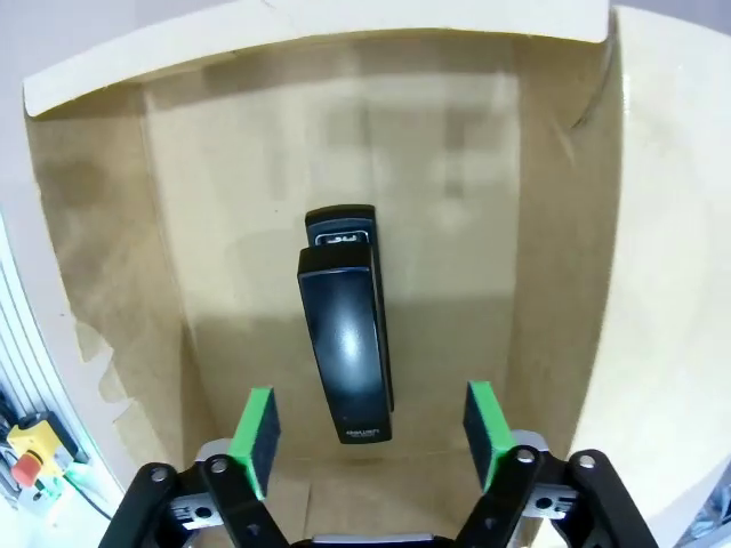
Operator: Distance of the black stapler at [345, 325] from the lens? Answer in cm.
Robot: 16.3 cm
Operator: how far between the open brown cardboard box at [104, 263] and the black stapler at [345, 325]
Answer in cm.
Robot: 10.1 cm
Operator: Tell me if the open brown cardboard box at [104, 263] is beyond 20 cm from the camera.
Robot: No
Operator: From where this photo was taken, how far away is the spot at pixel [186, 397]? Answer in cm.
Robot: 20.5 cm
Operator: The spot at pixel [442, 251] further away than the spot at pixel [713, 265]?
Robot: Yes
Operator: Not the pixel distance, the real one: how far is the spot at pixel [639, 218] from the spot at pixel [186, 397]? Answer in cm.
Robot: 22.1 cm
Operator: the depth at the spot at pixel [627, 515]? Answer in cm.
Robot: 7.5 cm
Operator: Does the camera see the spot at pixel [652, 250] from a shorter distance than the spot at pixel [452, 474]?
Robot: Yes
